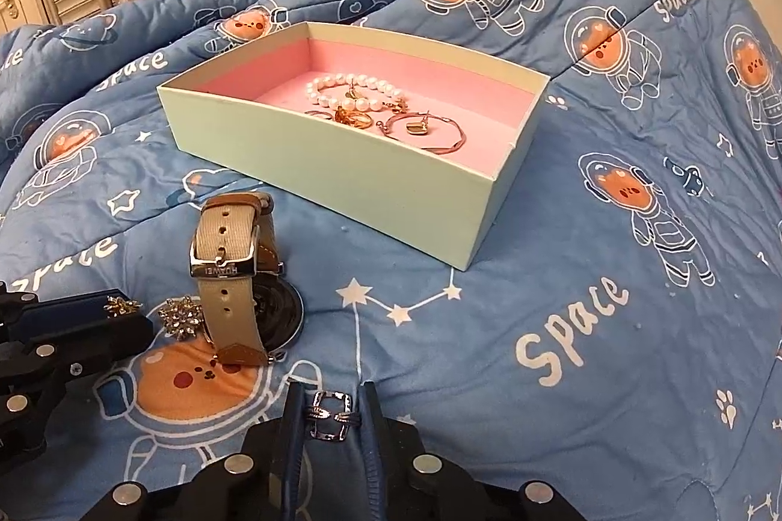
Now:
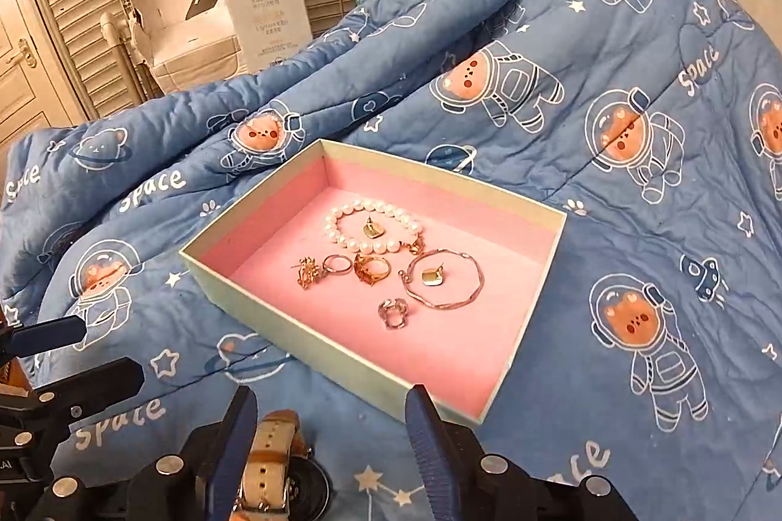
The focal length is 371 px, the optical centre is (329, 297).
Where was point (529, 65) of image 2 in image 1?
out of view
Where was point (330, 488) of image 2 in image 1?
[305, 309]
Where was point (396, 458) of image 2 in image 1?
[386, 272]
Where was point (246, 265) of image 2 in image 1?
hidden
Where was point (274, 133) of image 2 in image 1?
[260, 25]
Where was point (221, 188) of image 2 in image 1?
hidden
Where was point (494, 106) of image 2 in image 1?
[477, 9]
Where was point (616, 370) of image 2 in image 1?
[617, 221]
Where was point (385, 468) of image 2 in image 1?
[374, 283]
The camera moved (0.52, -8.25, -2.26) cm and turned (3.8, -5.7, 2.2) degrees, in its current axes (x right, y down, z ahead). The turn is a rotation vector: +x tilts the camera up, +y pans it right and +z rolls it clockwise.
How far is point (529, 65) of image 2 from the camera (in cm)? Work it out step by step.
Same point in image 1: out of view, so can't triangulate
Depth ~ 21.8 cm
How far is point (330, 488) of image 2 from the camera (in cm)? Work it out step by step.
Same point in image 1: (305, 309)
Lens distortion: too large to triangulate
Depth ~ 16.8 cm
